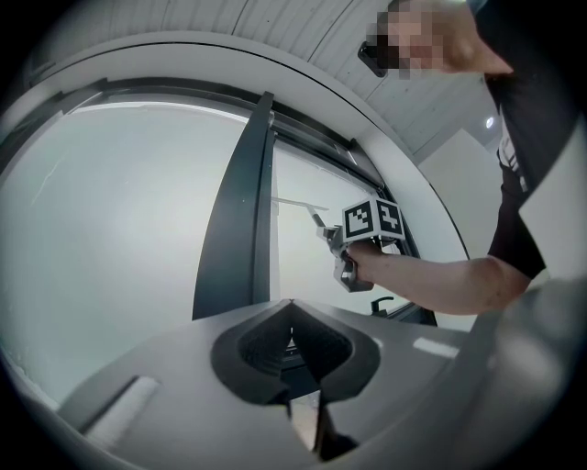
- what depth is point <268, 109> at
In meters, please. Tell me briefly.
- Point <268, 109> is at a depth of 0.551 meters.
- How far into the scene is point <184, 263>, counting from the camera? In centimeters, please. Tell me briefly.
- Point <184, 263> lies at roughly 23.2 centimeters from the camera.
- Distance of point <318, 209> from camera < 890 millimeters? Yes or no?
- Yes
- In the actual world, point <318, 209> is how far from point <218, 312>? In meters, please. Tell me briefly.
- Point <318, 209> and point <218, 312> are 0.466 meters apart.
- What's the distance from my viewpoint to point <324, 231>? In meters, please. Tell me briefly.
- The range from the camera to point <324, 231> is 0.301 meters.
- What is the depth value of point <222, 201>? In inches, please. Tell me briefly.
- The depth of point <222, 201> is 8.9 inches.
